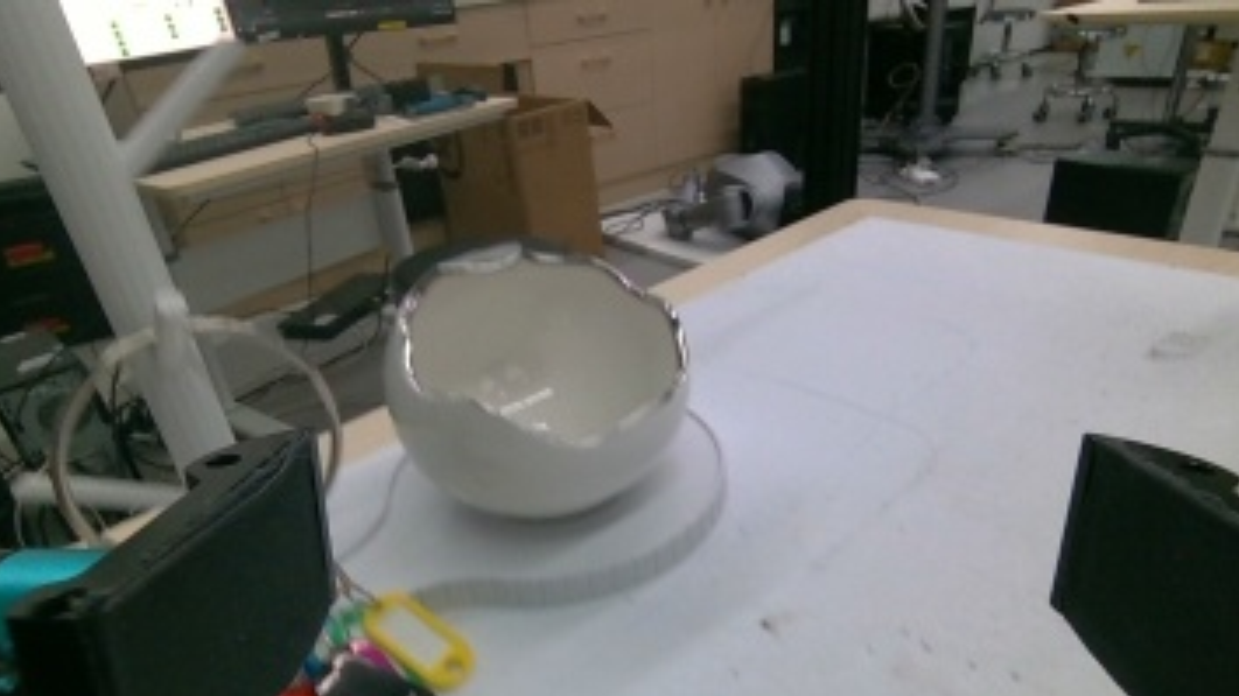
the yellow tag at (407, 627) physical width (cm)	2.3
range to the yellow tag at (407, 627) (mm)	302
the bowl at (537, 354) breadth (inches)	5.0
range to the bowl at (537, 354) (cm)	38.8
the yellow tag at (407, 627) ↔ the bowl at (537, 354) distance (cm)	15.1
